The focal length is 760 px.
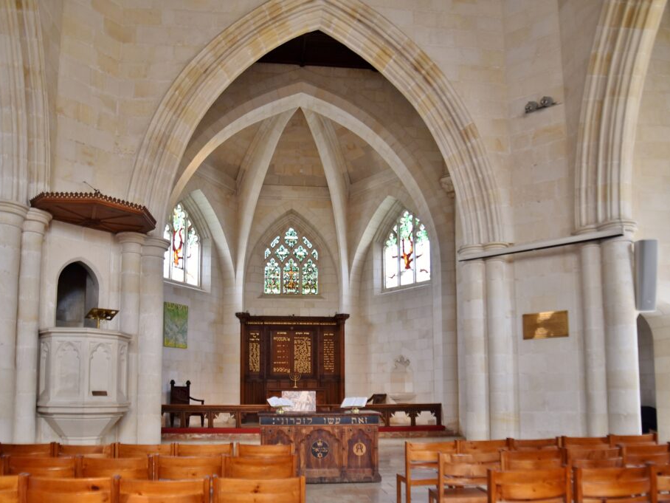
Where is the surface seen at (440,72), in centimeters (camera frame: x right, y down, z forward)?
(187, -318, 1357)

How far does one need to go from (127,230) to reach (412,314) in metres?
9.92

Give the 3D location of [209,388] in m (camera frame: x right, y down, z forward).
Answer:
(-3.37, 3.68, 20.41)

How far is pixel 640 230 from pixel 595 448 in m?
7.08

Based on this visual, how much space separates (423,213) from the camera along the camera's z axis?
1755 cm

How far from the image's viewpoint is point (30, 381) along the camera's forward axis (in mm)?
10362

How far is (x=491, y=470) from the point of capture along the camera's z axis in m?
4.85

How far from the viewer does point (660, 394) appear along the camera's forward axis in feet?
44.5

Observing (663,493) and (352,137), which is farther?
(352,137)

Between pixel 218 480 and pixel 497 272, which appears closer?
pixel 218 480

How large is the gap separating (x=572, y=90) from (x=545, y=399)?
5077 mm

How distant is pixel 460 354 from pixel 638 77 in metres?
6.67

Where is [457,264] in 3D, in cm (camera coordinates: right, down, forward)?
(269, 27, 1670)

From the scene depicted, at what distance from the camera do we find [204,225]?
21.2 meters

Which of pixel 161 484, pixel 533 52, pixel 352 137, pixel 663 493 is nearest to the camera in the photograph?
pixel 161 484

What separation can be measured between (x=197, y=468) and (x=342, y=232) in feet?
53.2

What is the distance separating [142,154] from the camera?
12.5m

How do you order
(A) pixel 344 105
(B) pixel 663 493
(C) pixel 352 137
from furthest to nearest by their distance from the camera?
(C) pixel 352 137 > (A) pixel 344 105 > (B) pixel 663 493

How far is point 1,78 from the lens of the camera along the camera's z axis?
35.0 ft

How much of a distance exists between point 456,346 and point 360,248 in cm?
563

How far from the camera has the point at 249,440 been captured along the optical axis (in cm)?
1441

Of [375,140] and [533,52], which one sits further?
[375,140]

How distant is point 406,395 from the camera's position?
19482 millimetres
